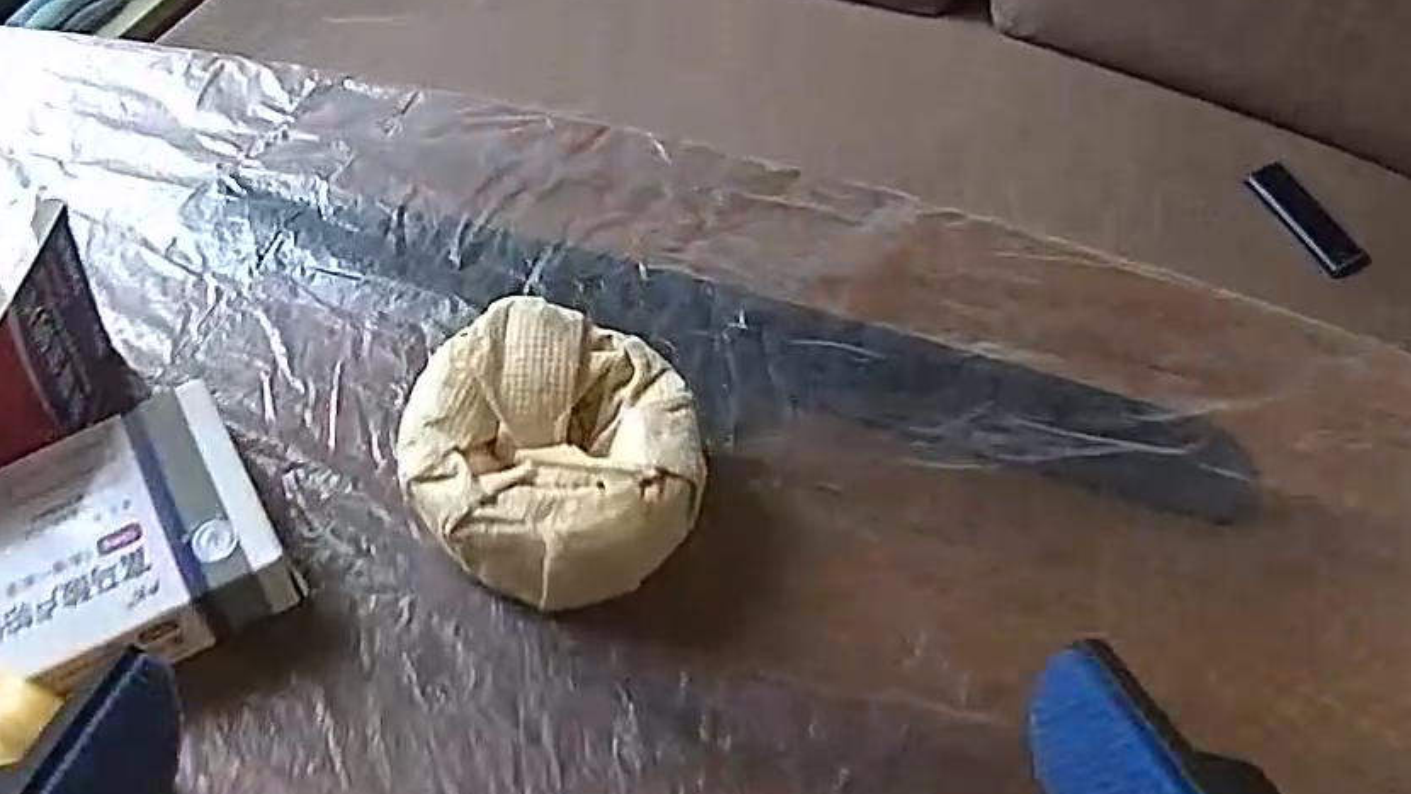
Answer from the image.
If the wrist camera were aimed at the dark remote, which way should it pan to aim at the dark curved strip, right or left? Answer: Left.
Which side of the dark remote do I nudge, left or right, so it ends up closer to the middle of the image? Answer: Right.
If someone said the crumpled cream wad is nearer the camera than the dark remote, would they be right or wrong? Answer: Right.
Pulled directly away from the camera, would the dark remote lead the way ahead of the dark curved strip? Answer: Yes.
